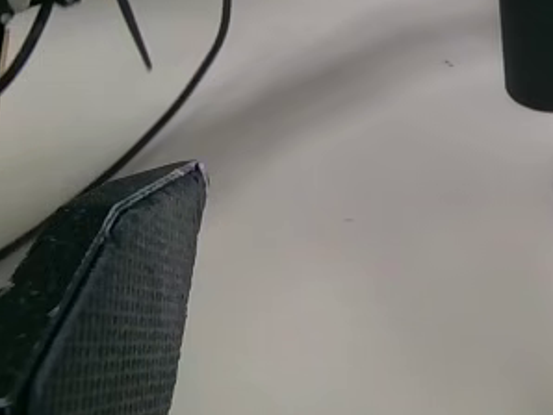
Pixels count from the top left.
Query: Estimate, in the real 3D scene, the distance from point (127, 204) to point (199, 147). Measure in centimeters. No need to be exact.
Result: Straight line: 34 cm.
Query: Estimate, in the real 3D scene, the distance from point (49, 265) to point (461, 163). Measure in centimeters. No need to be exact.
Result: Straight line: 31 cm.
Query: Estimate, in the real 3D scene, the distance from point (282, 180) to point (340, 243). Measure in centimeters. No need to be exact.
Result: Straight line: 6 cm.
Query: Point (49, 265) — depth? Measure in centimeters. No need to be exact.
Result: Depth: 7 cm.
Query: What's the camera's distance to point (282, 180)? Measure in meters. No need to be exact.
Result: Depth: 0.38 m.
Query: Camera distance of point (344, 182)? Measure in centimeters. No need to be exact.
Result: Maybe 37 cm.
